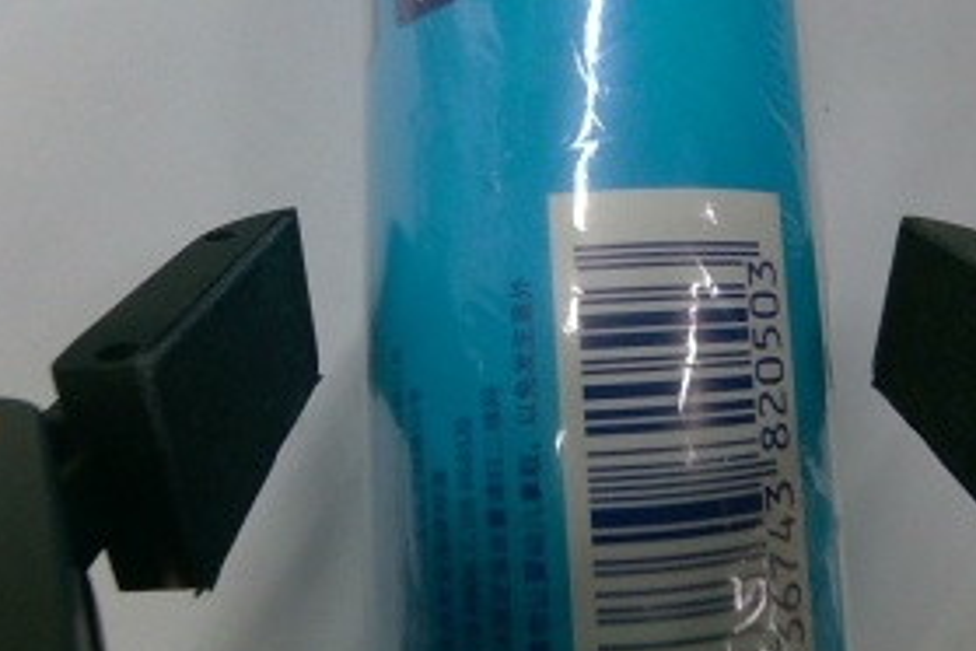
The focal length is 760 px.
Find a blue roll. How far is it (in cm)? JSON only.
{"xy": [599, 278], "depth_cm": 7.2}
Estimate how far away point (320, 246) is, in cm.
13.0
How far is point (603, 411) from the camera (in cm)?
7.1
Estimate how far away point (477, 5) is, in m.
0.078
